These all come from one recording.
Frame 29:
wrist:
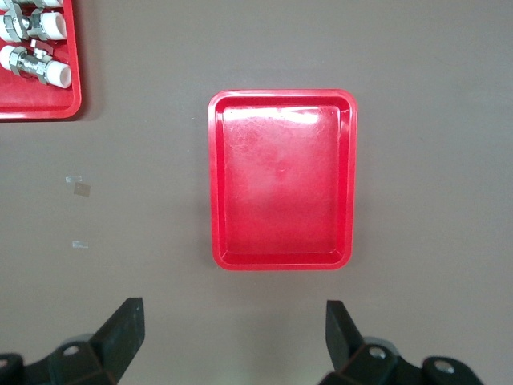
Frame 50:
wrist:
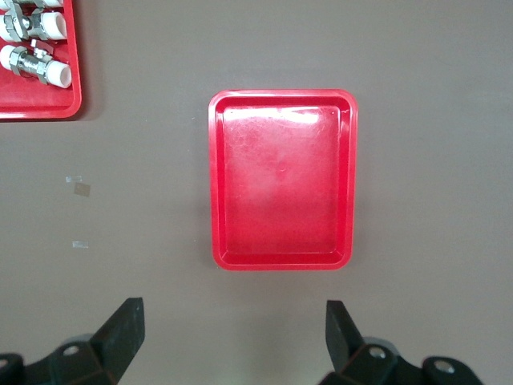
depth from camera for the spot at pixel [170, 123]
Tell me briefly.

I'd estimate 578 mm.

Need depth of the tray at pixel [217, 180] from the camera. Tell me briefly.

Maybe 567 mm.

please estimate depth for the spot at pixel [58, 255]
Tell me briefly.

Depth: 620 mm.

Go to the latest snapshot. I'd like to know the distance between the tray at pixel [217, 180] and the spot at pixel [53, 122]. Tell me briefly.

My estimate is 330 mm.

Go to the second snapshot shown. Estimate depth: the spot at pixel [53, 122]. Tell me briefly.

Its depth is about 577 mm.

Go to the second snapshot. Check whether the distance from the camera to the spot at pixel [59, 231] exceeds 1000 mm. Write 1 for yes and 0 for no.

0

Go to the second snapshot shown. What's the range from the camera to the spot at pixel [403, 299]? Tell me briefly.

About 635 mm from the camera.

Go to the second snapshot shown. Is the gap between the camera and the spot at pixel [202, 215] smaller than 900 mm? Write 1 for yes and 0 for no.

1

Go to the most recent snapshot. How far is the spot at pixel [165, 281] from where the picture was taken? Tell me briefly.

Somewhere near 629 mm.

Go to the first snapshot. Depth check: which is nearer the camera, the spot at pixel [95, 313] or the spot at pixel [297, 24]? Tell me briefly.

Pretty sure it's the spot at pixel [297, 24].

